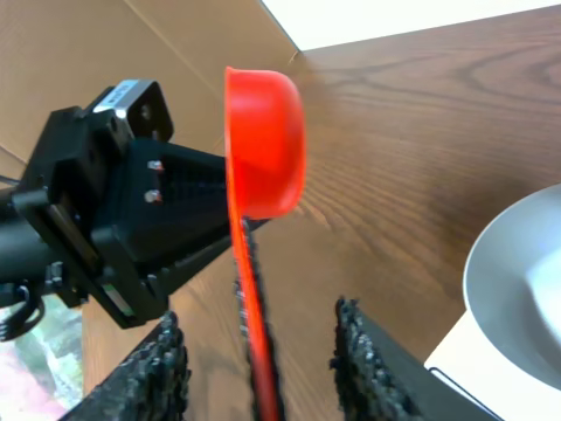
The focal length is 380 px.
Does point (355, 109) fall at a range of less than 1000 millimeters from the camera? (Y/N) Y
Tell me how far into the scene point (531, 99) sits, measured from the camera. Use a full sentence. The camera's distance to point (531, 99) comes out to 384 millimeters.
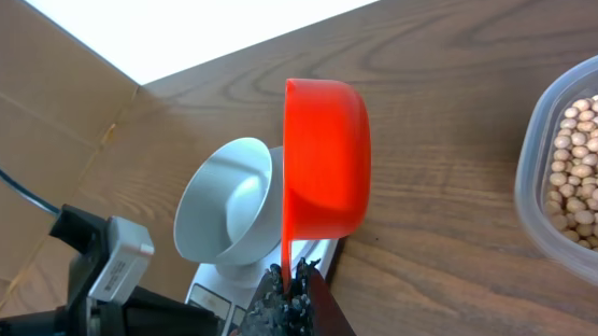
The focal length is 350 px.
Does point (244, 206) fall at a range of less than 100 millimeters from the camera? (Y/N) N
Tell me how far into the scene point (6, 214) sits, measured from the camera. Use a full sentence. The camera's distance to point (6, 214) comes out to 787 millimeters.
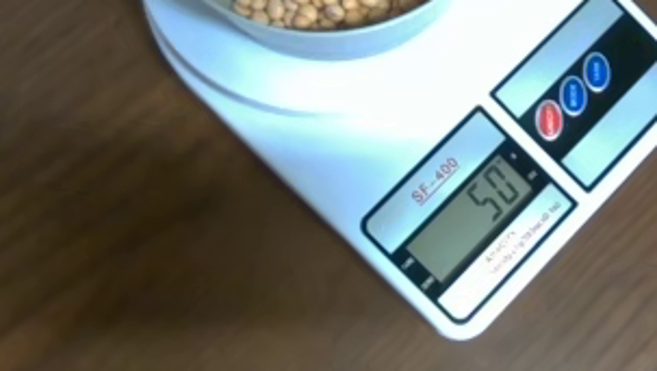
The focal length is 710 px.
Does point (66, 83) fall at a range of less than 200 millimeters from the camera? (Y/N) N
Tell me how far into the scene point (456, 231) sits, measured from the camera. Use a full sentence. The camera's distance to point (456, 231) comes out to 263 millimeters.
